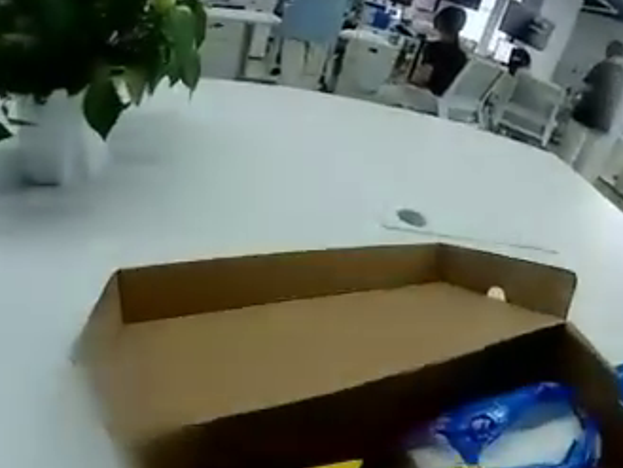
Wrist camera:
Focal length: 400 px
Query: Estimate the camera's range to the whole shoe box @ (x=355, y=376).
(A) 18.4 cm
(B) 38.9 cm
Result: A
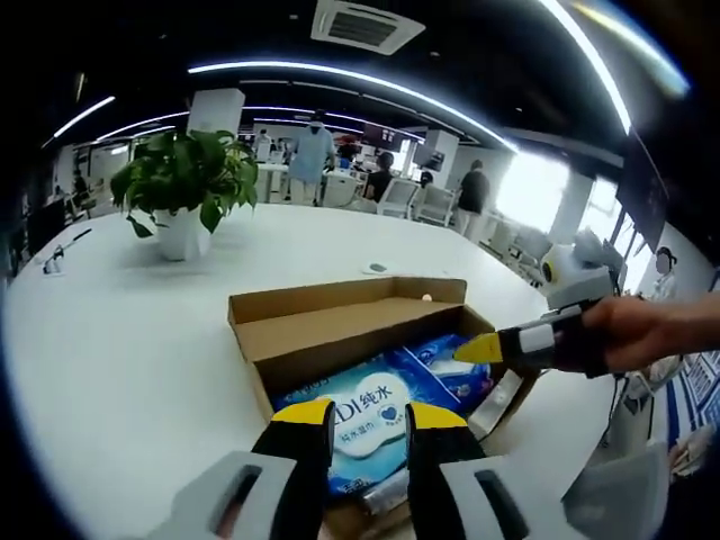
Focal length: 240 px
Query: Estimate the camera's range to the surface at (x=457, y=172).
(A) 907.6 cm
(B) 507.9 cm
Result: B
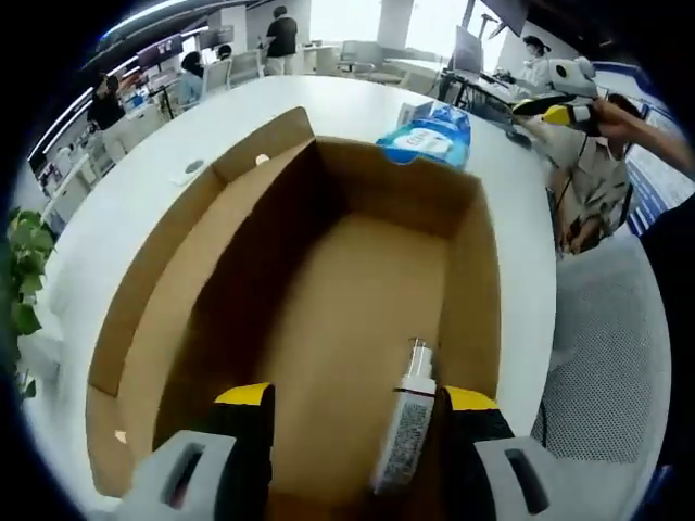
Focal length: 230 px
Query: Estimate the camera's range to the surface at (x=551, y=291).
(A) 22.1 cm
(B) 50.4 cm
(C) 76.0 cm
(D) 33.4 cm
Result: A
